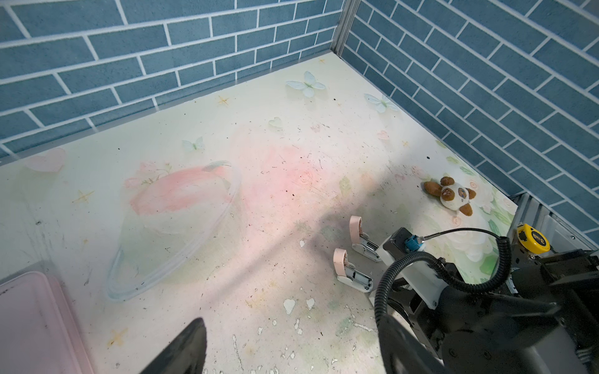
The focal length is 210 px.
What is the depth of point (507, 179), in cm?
60.8
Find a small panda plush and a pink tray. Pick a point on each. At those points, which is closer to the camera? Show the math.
Small panda plush: pixel (456, 196), depth ≈ 47.4 cm
Pink tray: pixel (44, 349), depth ≈ 23.5 cm
Depths: 23.5 < 47.4
Closer to the camera: pink tray
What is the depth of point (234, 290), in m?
0.327
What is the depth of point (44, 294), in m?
0.256
